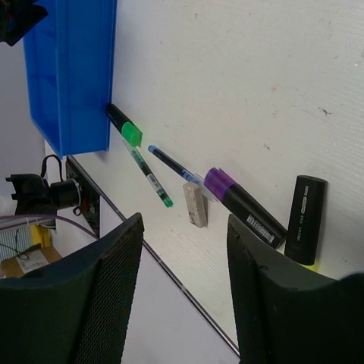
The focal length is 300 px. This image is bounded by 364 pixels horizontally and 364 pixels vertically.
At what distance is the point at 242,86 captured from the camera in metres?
0.28

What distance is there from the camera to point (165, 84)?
0.38 meters

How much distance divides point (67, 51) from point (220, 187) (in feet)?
1.00

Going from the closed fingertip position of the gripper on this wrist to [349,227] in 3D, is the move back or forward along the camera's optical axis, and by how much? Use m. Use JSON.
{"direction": "forward", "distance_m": 0.072}

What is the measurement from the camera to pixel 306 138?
23.7cm

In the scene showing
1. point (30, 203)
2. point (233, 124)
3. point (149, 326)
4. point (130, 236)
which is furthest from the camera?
point (30, 203)

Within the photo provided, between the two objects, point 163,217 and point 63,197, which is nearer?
point 163,217

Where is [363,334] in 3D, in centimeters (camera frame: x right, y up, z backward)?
(2.1, -1.7, -3.2)

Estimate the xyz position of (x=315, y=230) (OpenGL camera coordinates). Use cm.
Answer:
(10.9, -3.9, -23.6)

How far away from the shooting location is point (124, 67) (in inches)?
17.87

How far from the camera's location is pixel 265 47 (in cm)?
25.3

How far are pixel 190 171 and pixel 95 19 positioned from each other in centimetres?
26.7

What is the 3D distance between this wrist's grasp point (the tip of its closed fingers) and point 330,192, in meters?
0.14

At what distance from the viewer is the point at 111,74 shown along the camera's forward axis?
48.7 cm

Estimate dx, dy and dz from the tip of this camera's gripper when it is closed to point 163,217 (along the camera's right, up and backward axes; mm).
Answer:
(-29, -35, -293)

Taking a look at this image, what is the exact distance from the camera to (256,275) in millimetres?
74

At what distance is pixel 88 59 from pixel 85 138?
0.424 feet

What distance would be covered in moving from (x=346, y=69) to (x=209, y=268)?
0.27m

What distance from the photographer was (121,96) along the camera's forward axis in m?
0.48

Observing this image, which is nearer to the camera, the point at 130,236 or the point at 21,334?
the point at 21,334

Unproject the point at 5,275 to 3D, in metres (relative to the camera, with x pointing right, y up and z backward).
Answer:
(-0.573, -0.305, -0.983)

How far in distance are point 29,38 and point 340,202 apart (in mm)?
593

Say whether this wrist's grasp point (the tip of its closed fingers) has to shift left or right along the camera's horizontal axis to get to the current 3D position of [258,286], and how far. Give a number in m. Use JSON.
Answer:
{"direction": "right", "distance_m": 0.017}

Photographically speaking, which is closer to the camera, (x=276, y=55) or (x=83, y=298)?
(x=83, y=298)

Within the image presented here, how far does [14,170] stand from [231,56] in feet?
2.70

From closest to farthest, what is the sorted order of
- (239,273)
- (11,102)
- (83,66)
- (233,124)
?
(239,273), (233,124), (83,66), (11,102)

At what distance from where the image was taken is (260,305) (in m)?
0.07
